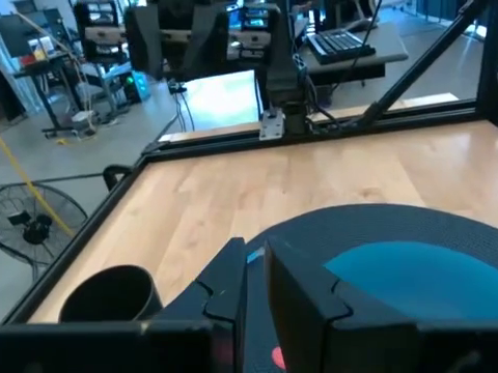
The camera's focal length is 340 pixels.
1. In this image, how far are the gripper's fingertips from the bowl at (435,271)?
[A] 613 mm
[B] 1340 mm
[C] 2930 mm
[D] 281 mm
D
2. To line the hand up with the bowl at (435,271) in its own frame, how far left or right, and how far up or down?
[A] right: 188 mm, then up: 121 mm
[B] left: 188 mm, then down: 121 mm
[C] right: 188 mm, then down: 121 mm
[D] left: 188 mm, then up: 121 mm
C
